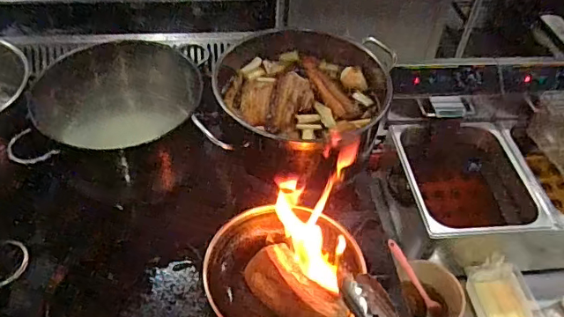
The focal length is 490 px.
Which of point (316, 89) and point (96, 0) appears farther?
point (96, 0)

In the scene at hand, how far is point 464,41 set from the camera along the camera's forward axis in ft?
6.788

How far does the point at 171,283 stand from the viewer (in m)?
0.773

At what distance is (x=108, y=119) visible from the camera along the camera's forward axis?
93.9cm

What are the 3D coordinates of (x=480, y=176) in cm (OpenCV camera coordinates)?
(45.9, 4.2, 114.3)

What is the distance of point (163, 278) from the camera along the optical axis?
2.538 feet

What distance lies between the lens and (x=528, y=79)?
3.810 ft

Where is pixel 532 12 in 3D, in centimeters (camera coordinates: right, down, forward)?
(123.3, -71.7, 243.2)

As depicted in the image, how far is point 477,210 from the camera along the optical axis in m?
1.128

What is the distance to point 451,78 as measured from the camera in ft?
3.764

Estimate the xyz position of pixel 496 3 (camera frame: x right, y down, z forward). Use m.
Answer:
(1.090, -0.790, 2.512)

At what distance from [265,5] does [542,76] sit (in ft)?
3.446

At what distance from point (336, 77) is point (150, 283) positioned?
1.691 ft

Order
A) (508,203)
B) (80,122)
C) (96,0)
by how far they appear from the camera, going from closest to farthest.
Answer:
(80,122) < (508,203) < (96,0)

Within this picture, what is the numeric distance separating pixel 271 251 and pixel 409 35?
1512 mm

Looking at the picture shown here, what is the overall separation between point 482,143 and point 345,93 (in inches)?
16.33

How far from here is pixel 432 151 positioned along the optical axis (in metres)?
1.176

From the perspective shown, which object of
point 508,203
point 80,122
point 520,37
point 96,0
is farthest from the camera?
point 520,37

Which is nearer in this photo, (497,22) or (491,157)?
(491,157)

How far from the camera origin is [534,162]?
1.173 m

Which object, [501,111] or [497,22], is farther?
[497,22]

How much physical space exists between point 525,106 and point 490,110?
0.273ft

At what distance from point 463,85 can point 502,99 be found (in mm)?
100
